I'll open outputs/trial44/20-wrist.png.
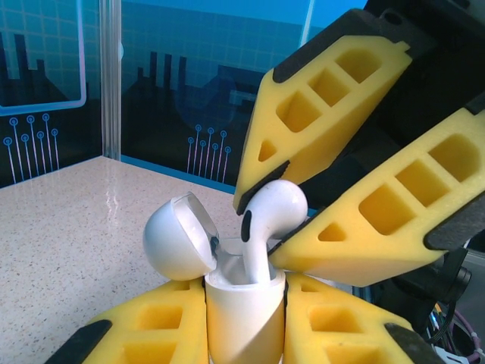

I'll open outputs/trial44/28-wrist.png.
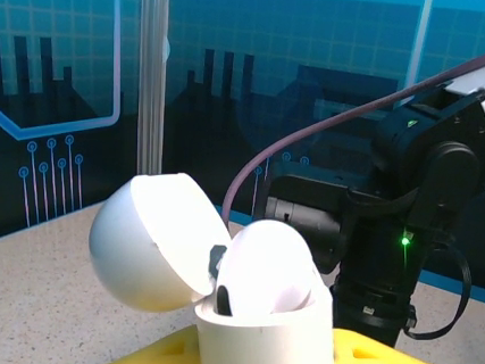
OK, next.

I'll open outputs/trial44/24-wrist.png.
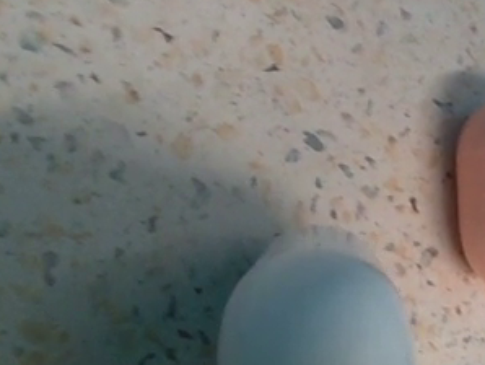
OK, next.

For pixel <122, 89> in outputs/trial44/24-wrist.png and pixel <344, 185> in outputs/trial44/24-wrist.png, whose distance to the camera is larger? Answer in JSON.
{"result": "pixel <344, 185> in outputs/trial44/24-wrist.png"}

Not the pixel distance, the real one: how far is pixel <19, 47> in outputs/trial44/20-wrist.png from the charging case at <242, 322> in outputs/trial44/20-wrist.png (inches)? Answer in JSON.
{"result_in": 30}

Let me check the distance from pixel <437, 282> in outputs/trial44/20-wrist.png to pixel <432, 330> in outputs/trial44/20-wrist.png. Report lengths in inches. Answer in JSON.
{"result_in": 5}

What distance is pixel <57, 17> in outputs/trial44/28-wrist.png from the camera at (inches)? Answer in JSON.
{"result_in": 28}

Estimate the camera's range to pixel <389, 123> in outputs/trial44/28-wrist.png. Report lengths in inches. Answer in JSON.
{"result_in": 12}

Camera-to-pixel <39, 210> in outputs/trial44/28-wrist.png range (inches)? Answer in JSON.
{"result_in": 31}

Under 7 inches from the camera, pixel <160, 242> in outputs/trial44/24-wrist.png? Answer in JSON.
{"result": true}

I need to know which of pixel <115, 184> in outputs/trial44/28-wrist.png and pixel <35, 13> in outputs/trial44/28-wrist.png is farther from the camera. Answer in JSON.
{"result": "pixel <115, 184> in outputs/trial44/28-wrist.png"}

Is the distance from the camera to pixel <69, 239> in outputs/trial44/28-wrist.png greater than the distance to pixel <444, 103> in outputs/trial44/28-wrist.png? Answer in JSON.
{"result": true}

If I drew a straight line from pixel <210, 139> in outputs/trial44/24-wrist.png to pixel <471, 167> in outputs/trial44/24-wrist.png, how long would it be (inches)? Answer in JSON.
{"result_in": 2}

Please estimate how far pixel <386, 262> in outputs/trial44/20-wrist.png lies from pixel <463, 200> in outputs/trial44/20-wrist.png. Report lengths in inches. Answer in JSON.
{"result_in": 1}

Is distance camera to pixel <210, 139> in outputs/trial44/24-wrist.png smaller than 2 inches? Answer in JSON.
{"result": false}

